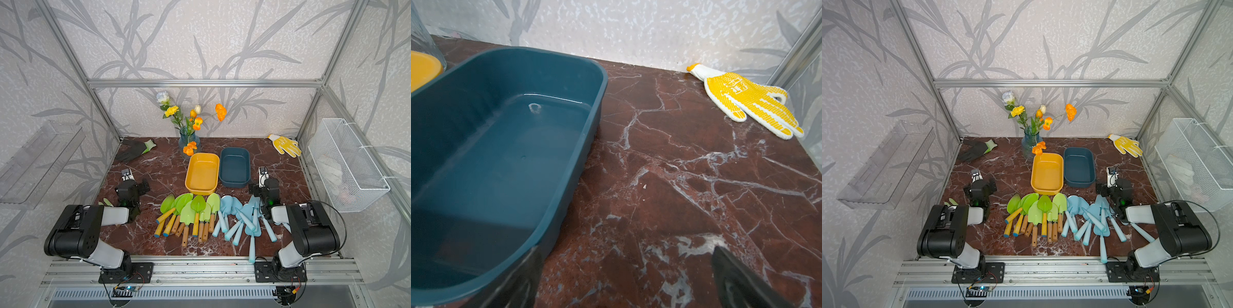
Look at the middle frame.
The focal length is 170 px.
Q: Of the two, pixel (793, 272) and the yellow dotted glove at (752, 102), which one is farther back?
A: yellow dotted glove at (752, 102)
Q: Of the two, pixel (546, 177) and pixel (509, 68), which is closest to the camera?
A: pixel (546, 177)
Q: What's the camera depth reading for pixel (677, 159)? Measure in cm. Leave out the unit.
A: 22.6
